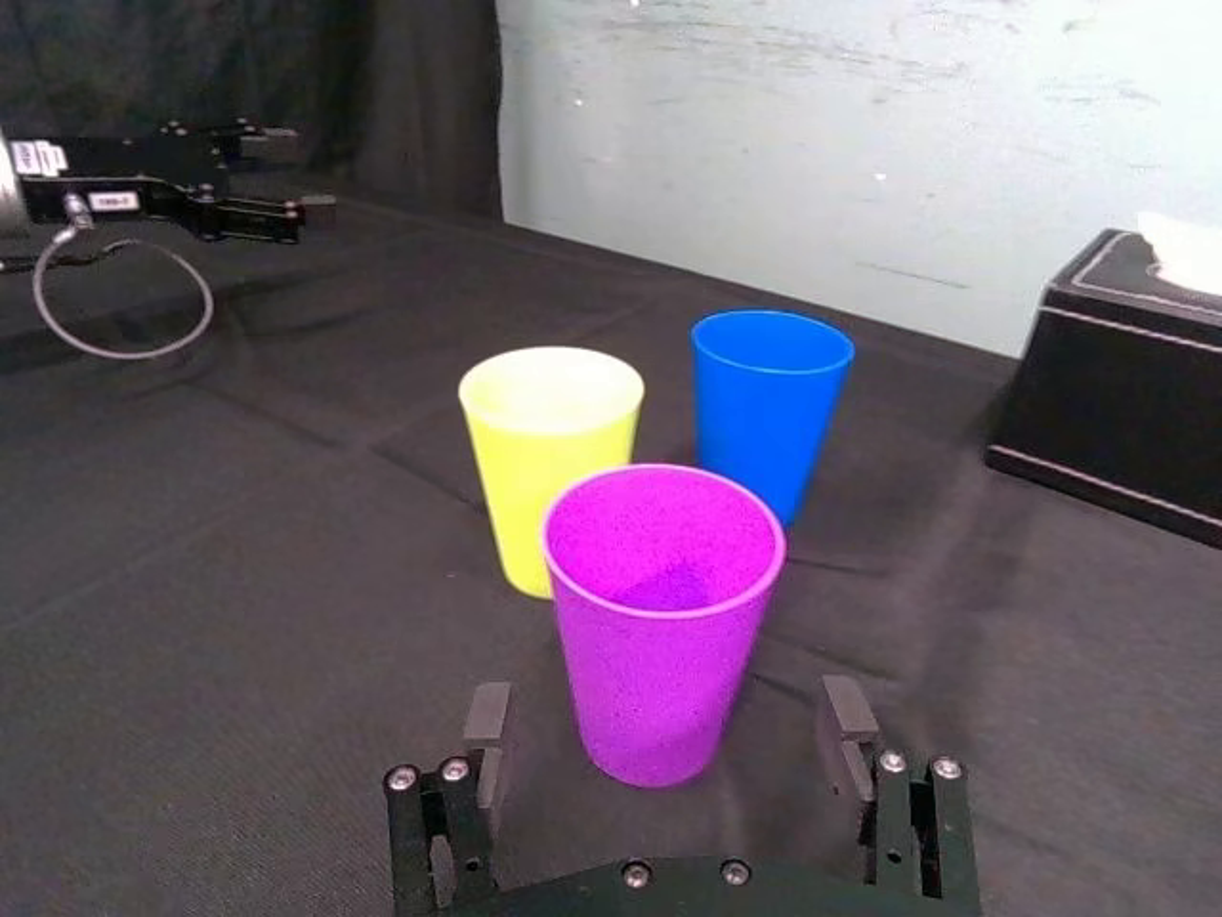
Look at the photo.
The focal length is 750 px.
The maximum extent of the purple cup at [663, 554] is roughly 91 mm.
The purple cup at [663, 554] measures 55 mm across.
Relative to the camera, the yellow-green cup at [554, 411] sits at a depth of 298 mm.
